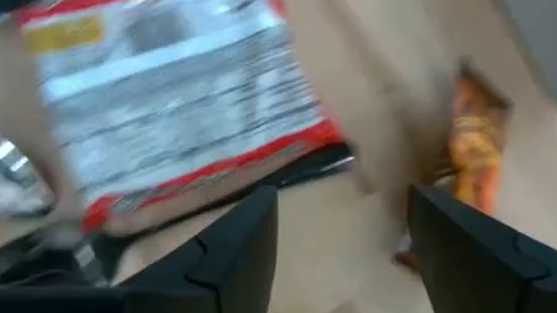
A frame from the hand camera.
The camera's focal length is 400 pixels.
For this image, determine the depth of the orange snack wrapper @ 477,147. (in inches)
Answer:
8.3 in.
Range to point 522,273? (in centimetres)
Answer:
6.1 cm.
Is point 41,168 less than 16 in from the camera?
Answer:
Yes.
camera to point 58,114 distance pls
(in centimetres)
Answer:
19.2 cm.
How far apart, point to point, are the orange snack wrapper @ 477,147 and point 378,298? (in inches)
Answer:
4.0 in.
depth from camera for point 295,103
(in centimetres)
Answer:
20.4 cm.
